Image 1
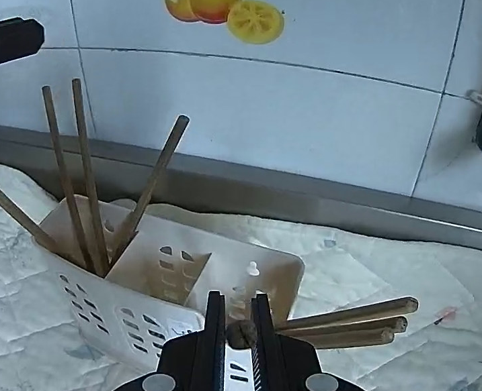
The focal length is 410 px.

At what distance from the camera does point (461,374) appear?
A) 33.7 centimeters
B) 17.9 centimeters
A) 33.7 centimeters
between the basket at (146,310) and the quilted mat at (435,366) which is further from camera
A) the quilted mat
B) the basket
A) the quilted mat
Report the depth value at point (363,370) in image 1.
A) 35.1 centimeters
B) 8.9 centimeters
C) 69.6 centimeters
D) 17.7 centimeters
A) 35.1 centimeters
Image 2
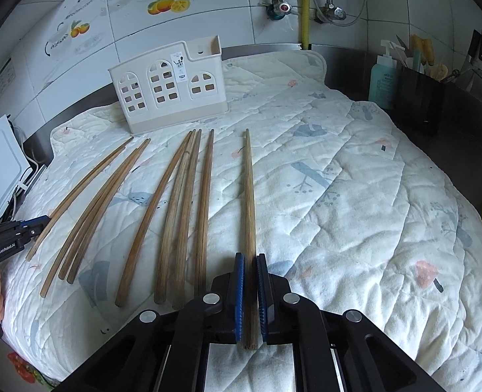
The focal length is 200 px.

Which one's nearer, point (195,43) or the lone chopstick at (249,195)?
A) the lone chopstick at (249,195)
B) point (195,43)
A) the lone chopstick at (249,195)
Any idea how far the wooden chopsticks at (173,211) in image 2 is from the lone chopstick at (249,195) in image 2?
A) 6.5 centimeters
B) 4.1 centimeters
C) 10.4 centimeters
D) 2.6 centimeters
A) 6.5 centimeters
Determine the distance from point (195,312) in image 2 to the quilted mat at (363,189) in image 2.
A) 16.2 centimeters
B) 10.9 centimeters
A) 16.2 centimeters
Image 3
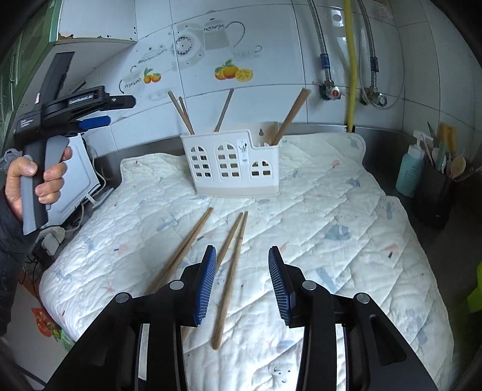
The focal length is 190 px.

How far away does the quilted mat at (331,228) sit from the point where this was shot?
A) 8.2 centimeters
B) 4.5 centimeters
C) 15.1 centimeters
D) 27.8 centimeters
D) 27.8 centimeters
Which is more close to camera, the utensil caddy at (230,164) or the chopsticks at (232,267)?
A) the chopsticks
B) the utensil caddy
A) the chopsticks
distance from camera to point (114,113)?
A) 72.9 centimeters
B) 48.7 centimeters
B) 48.7 centimeters
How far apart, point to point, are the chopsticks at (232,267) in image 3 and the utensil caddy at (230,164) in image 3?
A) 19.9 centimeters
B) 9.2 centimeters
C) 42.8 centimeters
A) 19.9 centimeters
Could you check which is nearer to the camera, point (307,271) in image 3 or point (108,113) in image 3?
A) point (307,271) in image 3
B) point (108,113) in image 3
A) point (307,271) in image 3
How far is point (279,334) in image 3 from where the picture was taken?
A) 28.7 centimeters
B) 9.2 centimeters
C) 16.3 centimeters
C) 16.3 centimeters
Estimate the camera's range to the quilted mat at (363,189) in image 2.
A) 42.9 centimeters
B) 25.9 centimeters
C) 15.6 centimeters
C) 15.6 centimeters
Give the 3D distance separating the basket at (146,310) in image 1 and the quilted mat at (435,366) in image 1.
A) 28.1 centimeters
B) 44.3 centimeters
A) 28.1 centimeters
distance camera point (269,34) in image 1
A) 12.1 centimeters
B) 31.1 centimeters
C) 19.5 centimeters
B) 31.1 centimeters
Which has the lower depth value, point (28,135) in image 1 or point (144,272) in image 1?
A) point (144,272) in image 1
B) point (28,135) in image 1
A) point (144,272) in image 1
